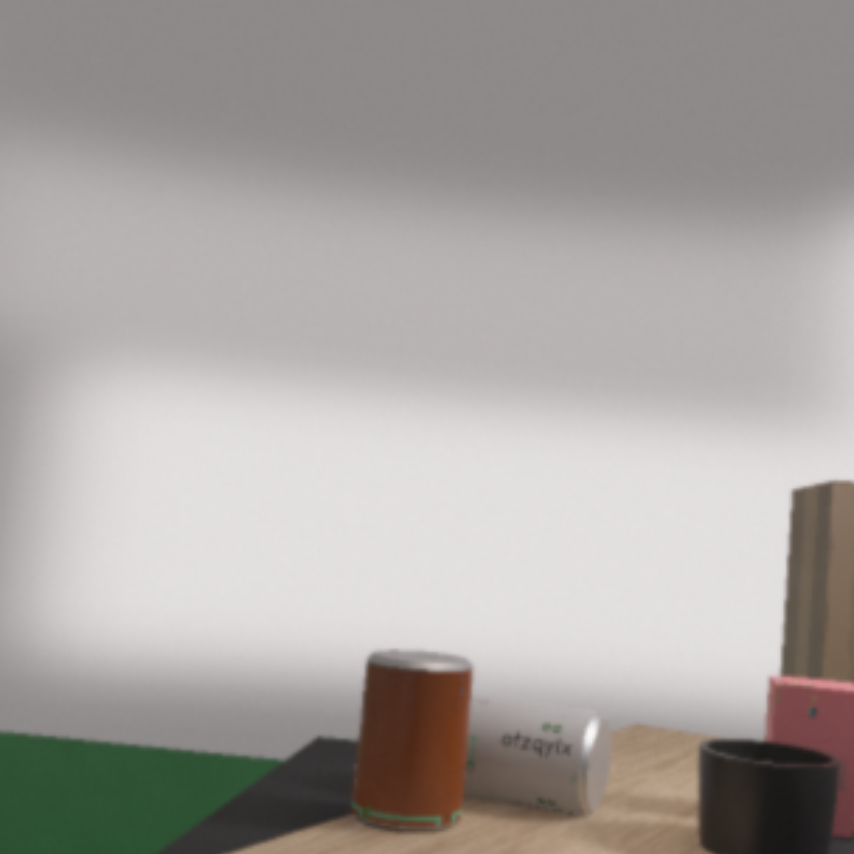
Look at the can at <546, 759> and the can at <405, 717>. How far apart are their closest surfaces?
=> 0.9 in
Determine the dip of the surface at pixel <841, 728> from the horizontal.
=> 90°
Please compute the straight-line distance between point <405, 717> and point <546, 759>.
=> 4.9 in
